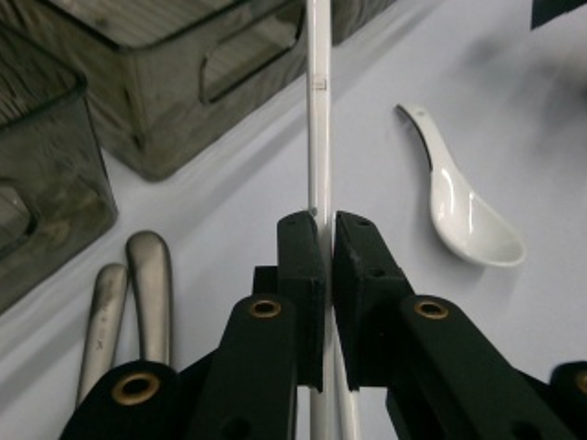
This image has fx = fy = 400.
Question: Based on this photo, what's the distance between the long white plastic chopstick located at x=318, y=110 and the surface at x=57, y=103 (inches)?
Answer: Around 3.3 in, point to point.

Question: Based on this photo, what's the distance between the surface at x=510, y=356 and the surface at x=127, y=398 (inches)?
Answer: Around 7.2 in, point to point.

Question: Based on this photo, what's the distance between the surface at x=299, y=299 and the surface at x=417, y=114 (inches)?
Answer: Around 8.6 in, point to point.

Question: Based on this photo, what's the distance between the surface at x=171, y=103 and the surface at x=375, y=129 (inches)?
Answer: Around 5.3 in, point to point.

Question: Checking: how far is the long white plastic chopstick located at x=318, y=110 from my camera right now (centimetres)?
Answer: Depth: 10.3 cm.

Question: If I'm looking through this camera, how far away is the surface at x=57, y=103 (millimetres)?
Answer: About 124 mm.

